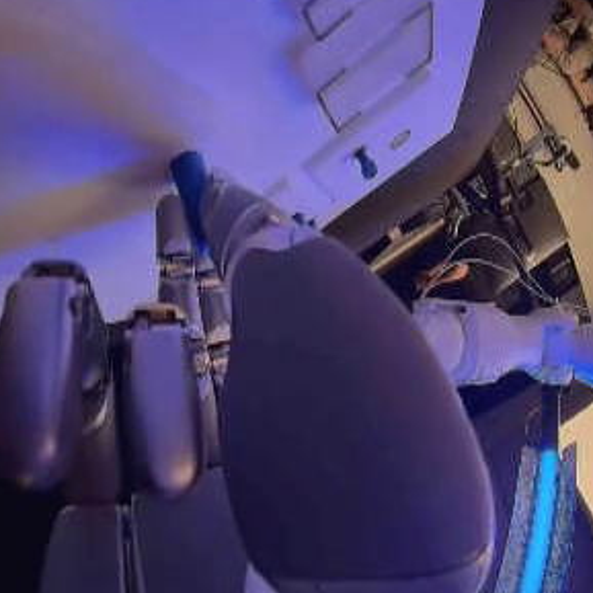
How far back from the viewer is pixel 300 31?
0.100m

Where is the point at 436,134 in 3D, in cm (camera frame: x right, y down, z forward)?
(16.4, -14.9, 27.8)

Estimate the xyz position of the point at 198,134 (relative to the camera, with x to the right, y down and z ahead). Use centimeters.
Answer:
(-4.7, -6.3, 11.9)

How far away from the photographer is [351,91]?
0.125 meters

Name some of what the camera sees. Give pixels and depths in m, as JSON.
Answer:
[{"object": "peg", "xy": [187, 179], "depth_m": 0.116}]

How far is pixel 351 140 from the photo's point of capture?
19.6 cm

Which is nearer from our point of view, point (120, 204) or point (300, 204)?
point (120, 204)

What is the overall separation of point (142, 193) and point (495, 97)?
0.405 m

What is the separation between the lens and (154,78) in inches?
3.24

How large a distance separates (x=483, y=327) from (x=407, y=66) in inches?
15.72

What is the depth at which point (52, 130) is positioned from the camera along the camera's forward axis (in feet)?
0.224

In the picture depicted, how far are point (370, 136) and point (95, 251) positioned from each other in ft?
0.681

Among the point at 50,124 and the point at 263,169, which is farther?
the point at 263,169

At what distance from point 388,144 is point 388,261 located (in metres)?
1.675

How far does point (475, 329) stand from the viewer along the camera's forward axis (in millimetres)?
399

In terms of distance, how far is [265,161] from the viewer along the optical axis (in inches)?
6.64

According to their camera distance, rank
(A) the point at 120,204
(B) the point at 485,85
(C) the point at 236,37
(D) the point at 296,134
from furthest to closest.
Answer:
(B) the point at 485,85
(D) the point at 296,134
(A) the point at 120,204
(C) the point at 236,37

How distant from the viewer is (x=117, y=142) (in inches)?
3.69
